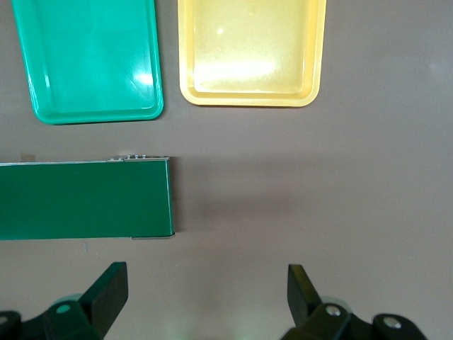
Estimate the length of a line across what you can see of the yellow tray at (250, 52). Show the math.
Actual size ≈ 26.5 cm
Edge pixels: (180, 53), (321, 53)
Apparent size = 321 - 180 = 141 px
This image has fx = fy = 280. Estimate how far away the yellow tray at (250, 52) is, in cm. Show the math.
Depth = focal length · actual size / apparent size = 280 · 26.5 / 141 = 52.6 cm
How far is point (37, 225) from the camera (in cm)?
52.1
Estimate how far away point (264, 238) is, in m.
0.607
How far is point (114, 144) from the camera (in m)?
0.561
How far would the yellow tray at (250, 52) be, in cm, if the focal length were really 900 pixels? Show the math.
Depth = focal length · actual size / apparent size = 900 · 26.5 / 141 = 169.1 cm
